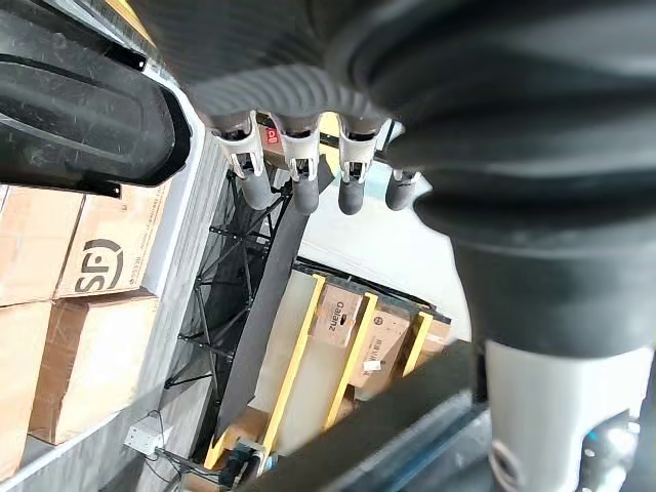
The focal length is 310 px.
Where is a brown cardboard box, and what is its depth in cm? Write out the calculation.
Position in the image: (98, 335)
Edge pixels: (72, 437), (108, 295)
Apparent span = √((108 - 72)² + (437 - 295)²) = 146 px
Physical span ≈ 22.6 cm
Distance = focal length × physical span / apparent span = 310 × 22.6 / 146 = 48.0 cm
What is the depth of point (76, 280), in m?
0.395
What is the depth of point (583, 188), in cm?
4.7
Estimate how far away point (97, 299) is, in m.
0.441
